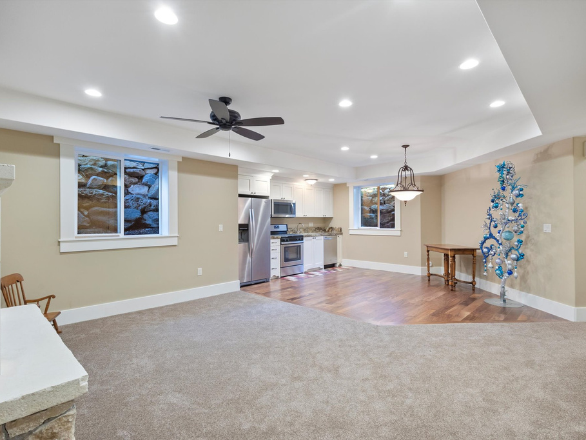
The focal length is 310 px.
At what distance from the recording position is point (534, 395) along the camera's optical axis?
2.21 meters

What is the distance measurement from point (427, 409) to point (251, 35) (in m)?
2.86

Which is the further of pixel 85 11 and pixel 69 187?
pixel 69 187

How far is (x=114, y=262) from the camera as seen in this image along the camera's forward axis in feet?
13.9

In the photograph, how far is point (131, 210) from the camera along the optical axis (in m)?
4.60

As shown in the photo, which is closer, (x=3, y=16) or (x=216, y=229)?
(x=3, y=16)

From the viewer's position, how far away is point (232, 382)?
2440 mm

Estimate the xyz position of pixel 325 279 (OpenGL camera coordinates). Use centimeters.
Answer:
(67, -124, -652)

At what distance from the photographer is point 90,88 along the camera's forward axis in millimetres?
3155

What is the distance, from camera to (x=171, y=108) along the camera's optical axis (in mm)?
3658

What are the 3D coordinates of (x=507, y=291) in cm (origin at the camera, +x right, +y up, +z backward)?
(338, -112, -491)

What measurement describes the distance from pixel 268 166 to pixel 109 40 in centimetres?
359

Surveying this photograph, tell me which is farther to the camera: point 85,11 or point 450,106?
point 450,106

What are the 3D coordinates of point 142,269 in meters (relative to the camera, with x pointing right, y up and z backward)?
(-2.16, -0.71, -4.51)

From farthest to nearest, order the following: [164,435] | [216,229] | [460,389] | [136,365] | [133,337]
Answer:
1. [216,229]
2. [133,337]
3. [136,365]
4. [460,389]
5. [164,435]

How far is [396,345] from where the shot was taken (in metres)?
3.10

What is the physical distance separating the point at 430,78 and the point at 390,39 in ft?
2.72

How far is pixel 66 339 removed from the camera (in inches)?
130

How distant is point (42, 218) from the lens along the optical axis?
12.1ft

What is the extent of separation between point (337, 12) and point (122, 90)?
234 centimetres

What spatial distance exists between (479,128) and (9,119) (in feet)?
18.5

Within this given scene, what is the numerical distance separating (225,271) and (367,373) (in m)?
3.48

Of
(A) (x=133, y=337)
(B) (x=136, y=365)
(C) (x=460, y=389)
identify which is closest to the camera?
(C) (x=460, y=389)
